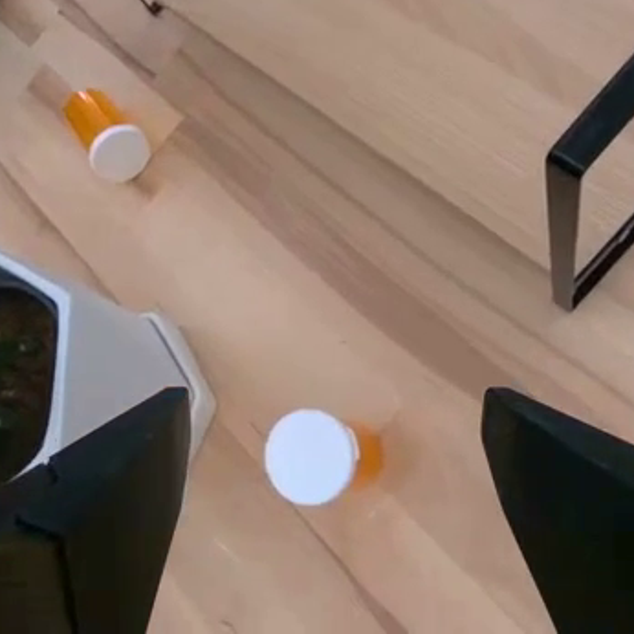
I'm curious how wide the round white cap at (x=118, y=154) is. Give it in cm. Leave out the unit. 4.4
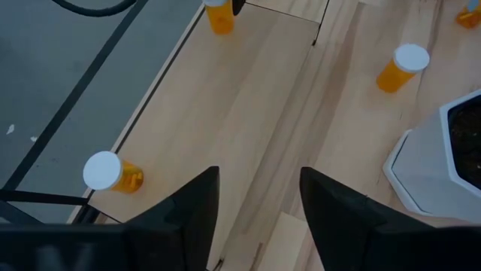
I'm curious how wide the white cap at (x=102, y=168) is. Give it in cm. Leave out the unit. 4.5
